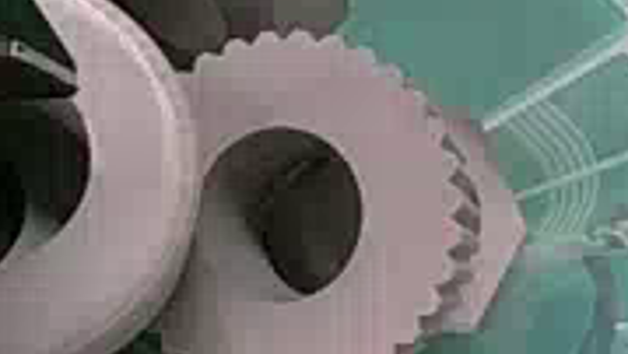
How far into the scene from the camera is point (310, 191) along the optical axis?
0.261 meters

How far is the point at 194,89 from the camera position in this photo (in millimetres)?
223

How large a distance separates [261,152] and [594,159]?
5.04 inches

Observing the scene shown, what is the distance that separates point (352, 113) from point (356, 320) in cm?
5.7

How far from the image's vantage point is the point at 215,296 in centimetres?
22.0

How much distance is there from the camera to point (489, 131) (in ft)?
0.999

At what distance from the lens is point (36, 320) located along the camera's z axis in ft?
0.560

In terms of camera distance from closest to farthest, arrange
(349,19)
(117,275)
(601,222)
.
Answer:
(117,275)
(601,222)
(349,19)

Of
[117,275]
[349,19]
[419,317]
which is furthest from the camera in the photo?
[349,19]

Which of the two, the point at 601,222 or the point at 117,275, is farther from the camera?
the point at 601,222

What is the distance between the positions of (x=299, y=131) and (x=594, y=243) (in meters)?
0.113

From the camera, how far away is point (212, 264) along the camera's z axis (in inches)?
8.78

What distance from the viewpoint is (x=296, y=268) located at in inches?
10.27

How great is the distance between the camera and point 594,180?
0.910ft

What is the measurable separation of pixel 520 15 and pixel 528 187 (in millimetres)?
78

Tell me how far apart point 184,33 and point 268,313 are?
0.112 m

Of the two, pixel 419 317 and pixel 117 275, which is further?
pixel 419 317

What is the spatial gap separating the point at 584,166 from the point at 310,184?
10.6 cm

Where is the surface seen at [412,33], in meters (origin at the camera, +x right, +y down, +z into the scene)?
(0.038, -0.053, 0.292)

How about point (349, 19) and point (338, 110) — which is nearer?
point (338, 110)

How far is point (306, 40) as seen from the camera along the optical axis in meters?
0.219

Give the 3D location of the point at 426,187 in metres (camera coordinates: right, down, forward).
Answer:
(0.031, 0.003, 0.207)

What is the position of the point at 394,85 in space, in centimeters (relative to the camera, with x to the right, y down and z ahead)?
(2.3, -2.5, 21.3)
